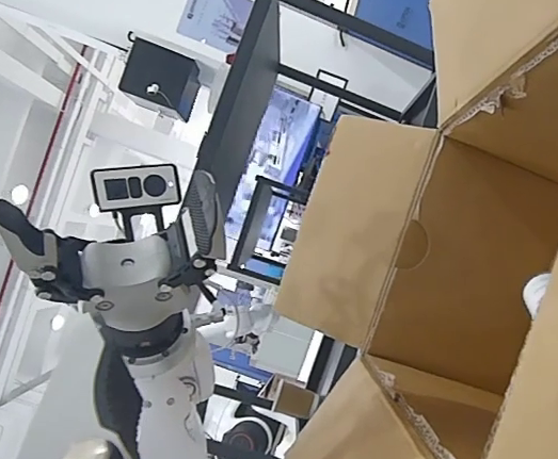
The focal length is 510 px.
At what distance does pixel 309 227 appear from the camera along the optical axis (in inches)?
21.51

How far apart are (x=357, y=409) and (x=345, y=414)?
0.017 metres

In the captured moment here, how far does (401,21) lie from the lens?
11.615 feet

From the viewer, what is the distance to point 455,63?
0.418m

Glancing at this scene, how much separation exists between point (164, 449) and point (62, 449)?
1.359ft

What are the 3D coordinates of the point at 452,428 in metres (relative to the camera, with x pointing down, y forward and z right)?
(0.116, 0.272, 0.095)

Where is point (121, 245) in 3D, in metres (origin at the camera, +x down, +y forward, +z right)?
(0.016, 0.386, -0.109)

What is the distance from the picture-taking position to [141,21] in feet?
12.810

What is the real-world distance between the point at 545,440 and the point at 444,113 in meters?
0.357

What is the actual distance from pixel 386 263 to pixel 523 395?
1.024ft

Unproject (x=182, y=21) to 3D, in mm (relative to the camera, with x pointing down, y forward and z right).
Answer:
(-1439, 3924, -689)

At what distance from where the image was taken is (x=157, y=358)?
0.433 metres

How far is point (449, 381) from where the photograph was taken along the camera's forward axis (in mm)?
422

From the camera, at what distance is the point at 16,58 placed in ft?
16.919

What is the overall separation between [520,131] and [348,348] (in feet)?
1.787

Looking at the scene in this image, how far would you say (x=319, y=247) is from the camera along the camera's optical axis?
0.533 metres

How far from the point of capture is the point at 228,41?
155.07 inches

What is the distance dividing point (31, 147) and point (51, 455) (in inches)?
244.21
